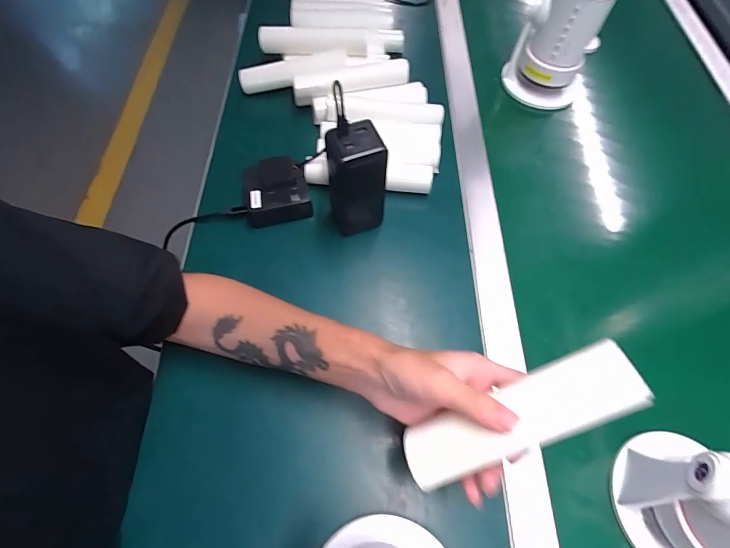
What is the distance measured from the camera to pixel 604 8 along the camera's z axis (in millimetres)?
507

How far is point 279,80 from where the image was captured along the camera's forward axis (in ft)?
1.960

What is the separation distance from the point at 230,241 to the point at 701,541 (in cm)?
53.7

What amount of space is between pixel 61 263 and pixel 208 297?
115 millimetres

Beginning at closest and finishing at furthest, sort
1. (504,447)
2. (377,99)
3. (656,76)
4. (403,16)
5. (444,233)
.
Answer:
(504,447) < (444,233) < (377,99) < (656,76) < (403,16)

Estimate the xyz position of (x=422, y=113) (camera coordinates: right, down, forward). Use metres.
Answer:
(0.080, -0.224, 0.547)

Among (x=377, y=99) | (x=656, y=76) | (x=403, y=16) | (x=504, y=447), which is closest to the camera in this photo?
(x=504, y=447)

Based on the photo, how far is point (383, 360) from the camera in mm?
309

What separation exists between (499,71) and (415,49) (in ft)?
0.506

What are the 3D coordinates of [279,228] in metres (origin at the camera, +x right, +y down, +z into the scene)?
(-0.110, -0.059, 0.506)

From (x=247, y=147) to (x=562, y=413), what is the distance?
60.7 cm

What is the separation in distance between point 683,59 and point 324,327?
0.717 m

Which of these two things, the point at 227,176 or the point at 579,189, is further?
the point at 227,176

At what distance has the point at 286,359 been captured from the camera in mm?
350

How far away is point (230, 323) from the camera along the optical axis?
0.352 meters

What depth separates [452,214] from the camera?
49.5 cm

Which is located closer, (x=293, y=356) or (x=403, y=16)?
(x=293, y=356)

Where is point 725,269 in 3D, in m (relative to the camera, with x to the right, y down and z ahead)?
(0.679, -0.008, 0.738)

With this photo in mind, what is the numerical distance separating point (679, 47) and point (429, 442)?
2.394 feet

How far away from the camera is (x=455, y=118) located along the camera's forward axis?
2.356ft

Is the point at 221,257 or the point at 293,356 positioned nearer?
the point at 293,356

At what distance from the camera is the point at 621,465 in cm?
37.2

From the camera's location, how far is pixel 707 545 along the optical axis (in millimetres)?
297
